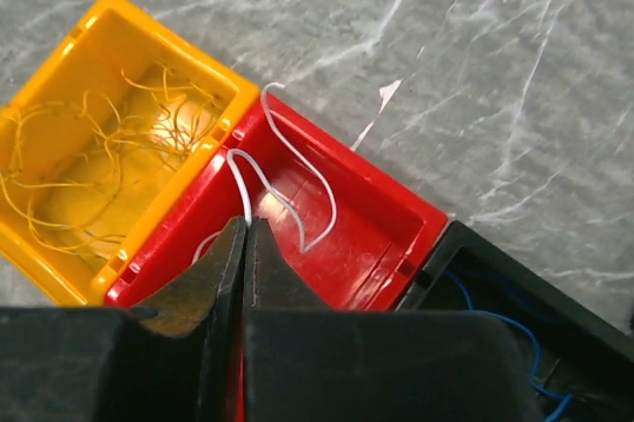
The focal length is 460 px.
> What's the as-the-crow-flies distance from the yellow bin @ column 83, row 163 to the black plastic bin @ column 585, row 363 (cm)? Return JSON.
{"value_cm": 34}
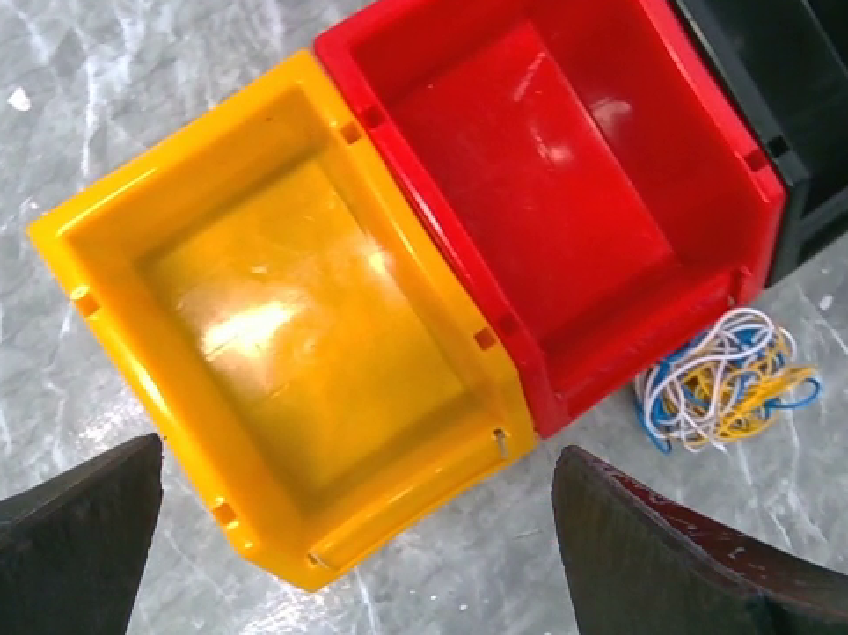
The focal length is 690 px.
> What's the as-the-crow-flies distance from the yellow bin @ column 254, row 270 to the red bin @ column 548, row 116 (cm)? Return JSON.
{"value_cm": 16}
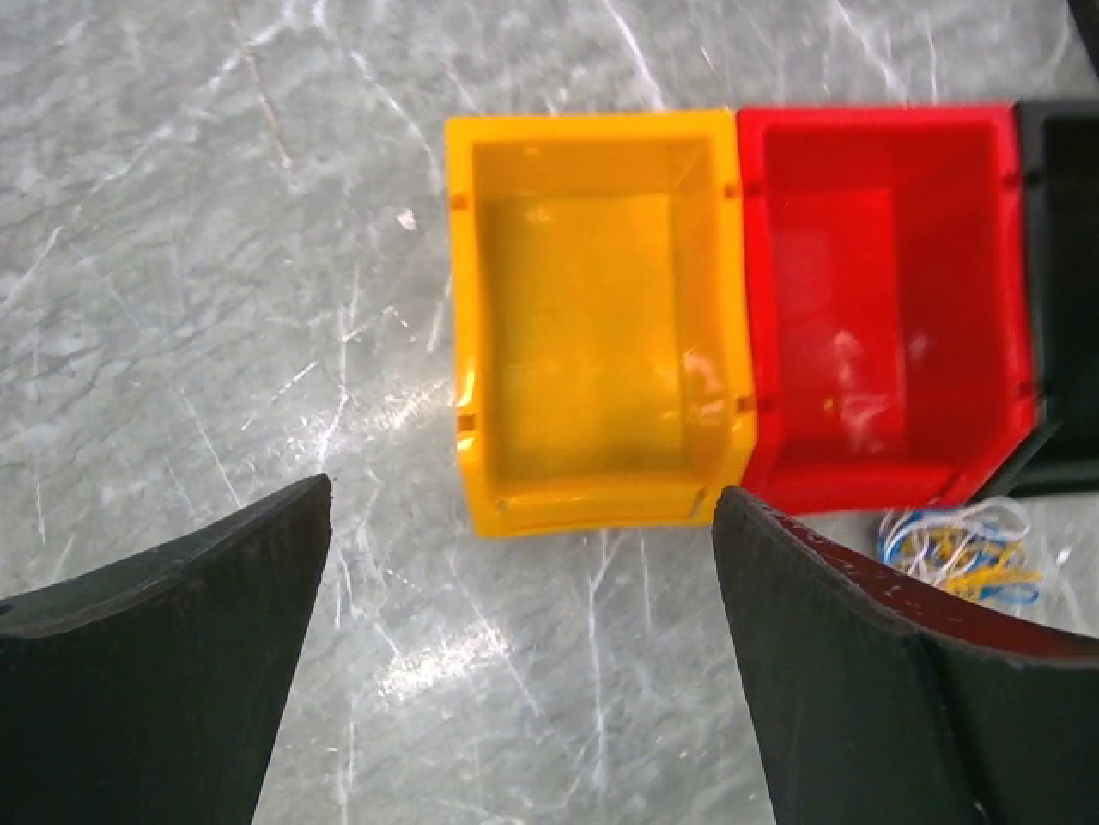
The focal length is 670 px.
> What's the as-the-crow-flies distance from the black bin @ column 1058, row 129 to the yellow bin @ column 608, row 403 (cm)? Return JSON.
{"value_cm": 23}
